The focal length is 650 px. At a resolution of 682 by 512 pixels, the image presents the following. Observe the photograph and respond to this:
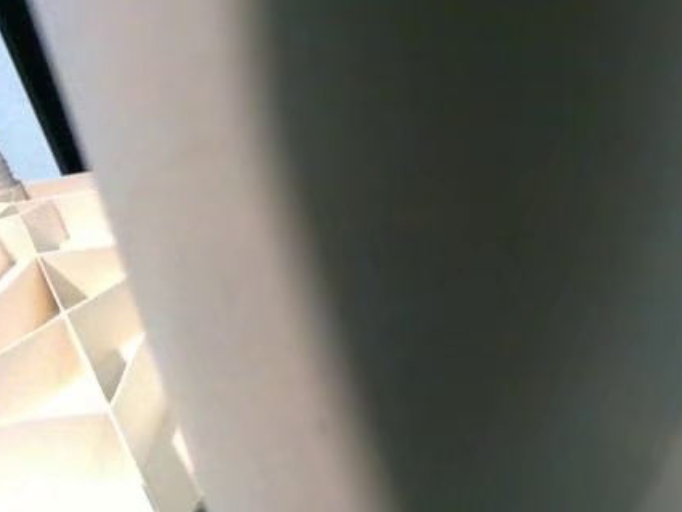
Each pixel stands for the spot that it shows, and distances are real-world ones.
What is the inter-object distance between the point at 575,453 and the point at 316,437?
2.0 centimetres

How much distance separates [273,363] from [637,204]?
0.028 meters

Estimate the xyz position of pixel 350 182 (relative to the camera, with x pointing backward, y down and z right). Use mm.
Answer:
(-43, -5, 1)

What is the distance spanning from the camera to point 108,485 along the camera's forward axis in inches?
9.09

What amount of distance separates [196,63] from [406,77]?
14mm

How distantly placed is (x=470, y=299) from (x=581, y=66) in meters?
0.016

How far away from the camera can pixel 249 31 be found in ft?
0.139

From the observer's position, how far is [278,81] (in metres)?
0.043

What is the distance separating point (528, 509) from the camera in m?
0.048

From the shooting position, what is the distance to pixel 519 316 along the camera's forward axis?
0.044m

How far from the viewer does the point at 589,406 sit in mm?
46

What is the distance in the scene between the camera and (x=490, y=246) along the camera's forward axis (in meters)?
0.043

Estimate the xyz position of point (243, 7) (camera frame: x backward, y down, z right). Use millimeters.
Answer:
(-42, -15, -6)

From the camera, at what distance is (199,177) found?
0.048 metres

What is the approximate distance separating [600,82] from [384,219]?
1.6 cm

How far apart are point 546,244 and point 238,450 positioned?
3.1cm

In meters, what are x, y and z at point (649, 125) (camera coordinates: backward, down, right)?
(-0.042, -0.009, 0.020)

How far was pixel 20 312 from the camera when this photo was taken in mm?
346
